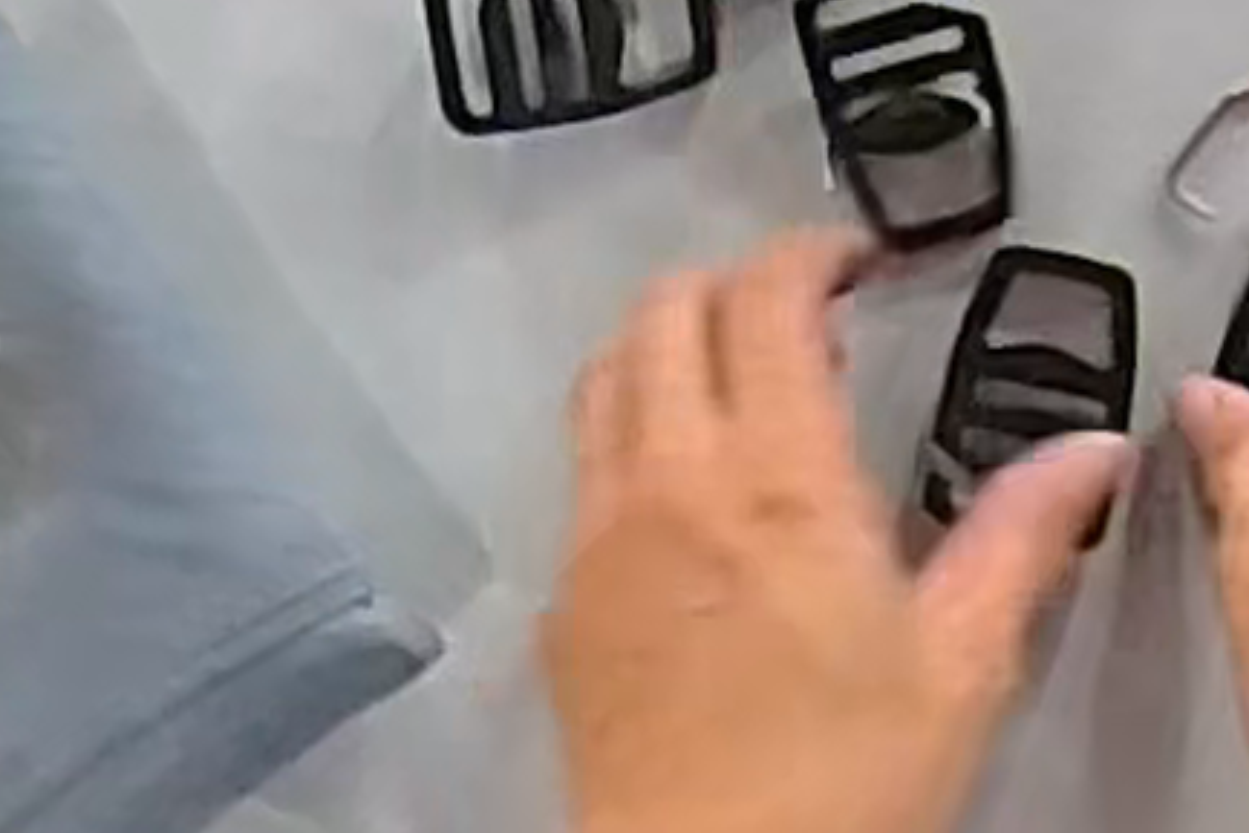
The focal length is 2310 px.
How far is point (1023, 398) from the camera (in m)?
0.44
